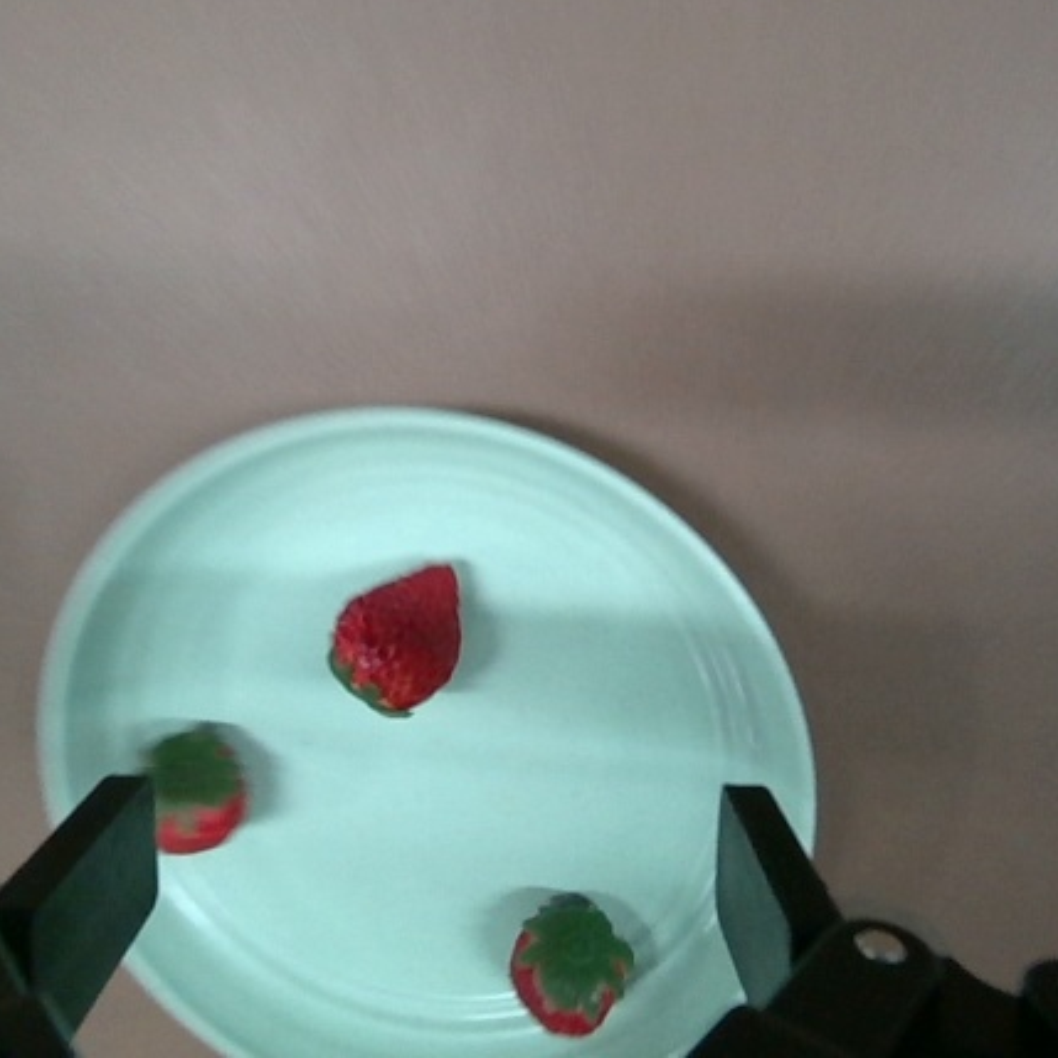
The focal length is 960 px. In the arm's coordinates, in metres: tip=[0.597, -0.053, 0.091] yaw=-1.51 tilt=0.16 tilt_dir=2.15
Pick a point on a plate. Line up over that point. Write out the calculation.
Plate: pixel (642, 699)
Spot straight below the gripper: (507, 653)
Offset right in the picture ≈ 0.035 m
Offset up in the picture ≈ -0.012 m
Picture right, in the arm's axes = (cos(yaw), sin(yaw)) = (cos(-1.51), sin(-1.51)) = (0.061, -0.998)
Picture up, in the arm's axes = (-sin(yaw), cos(yaw)) = (0.998, 0.061)
Move = offset right · picture right + offset up · picture up = 0.035 · (0.061, -0.998) + (-0.012) · (0.998, 0.061) = (-0.010, -0.036) m
Goal = tip + move = (0.597, -0.053) + (-0.010, -0.036) = (0.587, -0.089) m
Length of the move = √((-0.010)² + (-0.036)²) = 0.037 m
Lined up to begin with (within 0.02 m)? 0.037 ≥ 0.02, so no
